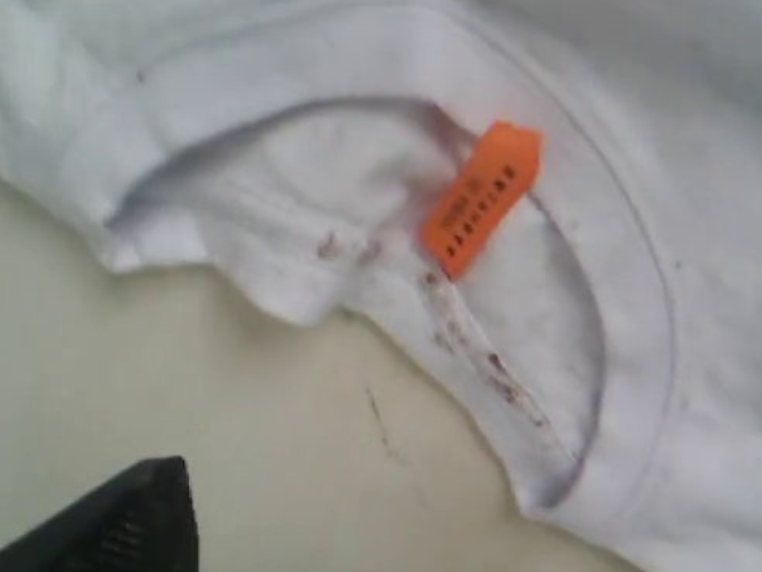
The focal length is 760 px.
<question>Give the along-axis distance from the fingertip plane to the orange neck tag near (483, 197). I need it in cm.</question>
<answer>Something like 8.1 cm.</answer>
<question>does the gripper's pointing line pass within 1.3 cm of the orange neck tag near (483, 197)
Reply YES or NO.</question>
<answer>NO</answer>
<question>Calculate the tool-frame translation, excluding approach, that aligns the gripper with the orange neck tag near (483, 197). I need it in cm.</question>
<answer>You'd move 0.1 cm left and 3.1 cm up.</answer>
